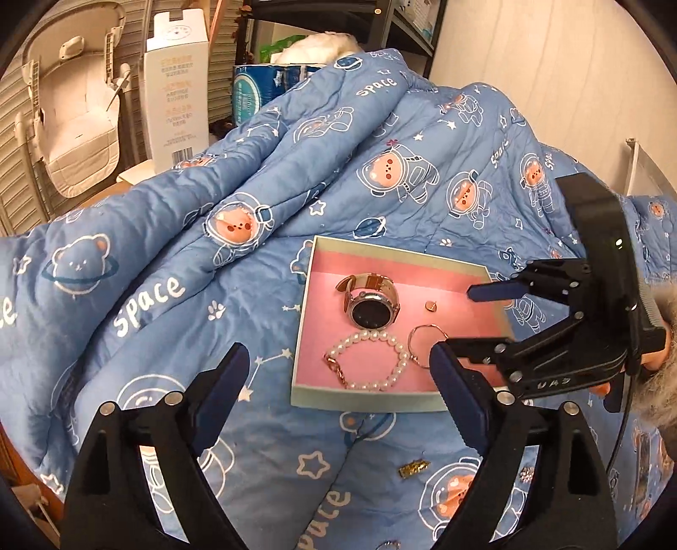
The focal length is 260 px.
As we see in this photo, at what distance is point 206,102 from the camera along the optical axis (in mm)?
344

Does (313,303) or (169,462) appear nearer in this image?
(169,462)

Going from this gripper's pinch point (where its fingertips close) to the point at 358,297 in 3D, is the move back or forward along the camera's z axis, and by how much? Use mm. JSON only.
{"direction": "forward", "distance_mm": 92}

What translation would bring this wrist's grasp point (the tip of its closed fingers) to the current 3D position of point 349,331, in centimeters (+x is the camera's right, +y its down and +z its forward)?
(1.1, 1.9, 10.5)

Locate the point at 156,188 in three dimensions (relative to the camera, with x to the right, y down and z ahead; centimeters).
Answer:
(-16.7, -7.8, 18.8)

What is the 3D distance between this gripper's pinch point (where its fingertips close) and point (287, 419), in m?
0.09

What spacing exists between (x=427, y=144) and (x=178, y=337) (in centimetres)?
35.6

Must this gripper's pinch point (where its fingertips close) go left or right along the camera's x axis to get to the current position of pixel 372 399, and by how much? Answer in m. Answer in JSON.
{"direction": "right", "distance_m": 0.023}

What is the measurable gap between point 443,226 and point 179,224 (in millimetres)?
346

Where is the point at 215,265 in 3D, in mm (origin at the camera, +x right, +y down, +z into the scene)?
(-112, -7, 221)

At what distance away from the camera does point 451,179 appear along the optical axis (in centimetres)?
34.1

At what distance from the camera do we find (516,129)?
33.5cm

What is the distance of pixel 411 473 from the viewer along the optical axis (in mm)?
148

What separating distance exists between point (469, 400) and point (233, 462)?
153mm

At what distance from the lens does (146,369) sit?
143mm

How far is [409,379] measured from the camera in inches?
8.26

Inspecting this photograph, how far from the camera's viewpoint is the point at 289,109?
332mm

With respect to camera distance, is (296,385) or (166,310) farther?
(166,310)

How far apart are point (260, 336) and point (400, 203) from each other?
0.817ft

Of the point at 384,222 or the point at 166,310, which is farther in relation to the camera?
the point at 384,222

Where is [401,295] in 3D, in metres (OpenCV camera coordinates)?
(0.070, 0.024, 0.279)

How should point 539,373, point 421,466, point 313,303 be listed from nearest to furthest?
1. point 539,373
2. point 421,466
3. point 313,303

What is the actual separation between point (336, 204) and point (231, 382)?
259 millimetres

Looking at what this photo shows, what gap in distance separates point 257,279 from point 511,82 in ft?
4.64

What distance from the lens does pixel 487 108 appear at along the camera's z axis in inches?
12.45

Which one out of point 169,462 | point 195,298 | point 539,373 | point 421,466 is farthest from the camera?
point 195,298

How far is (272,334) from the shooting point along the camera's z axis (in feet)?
0.69
